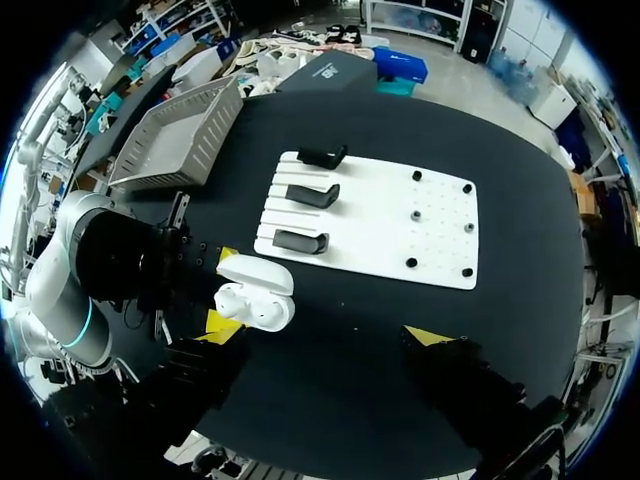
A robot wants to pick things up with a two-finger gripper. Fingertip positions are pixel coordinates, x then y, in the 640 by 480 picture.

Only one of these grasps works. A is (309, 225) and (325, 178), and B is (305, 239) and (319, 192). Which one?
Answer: A

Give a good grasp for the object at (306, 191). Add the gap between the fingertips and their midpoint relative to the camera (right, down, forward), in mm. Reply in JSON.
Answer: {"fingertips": [[311, 215], [317, 186]], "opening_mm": 42, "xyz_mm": [-13, -65, 264]}

